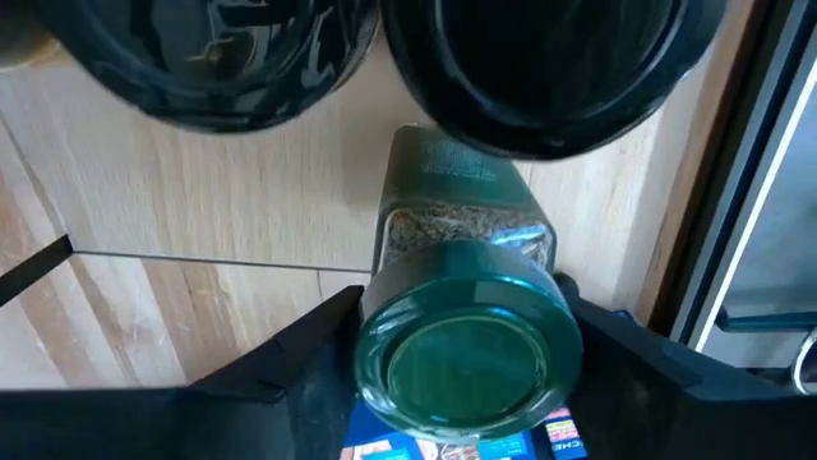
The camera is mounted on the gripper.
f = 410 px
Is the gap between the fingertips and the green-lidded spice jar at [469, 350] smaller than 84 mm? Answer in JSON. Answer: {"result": true}
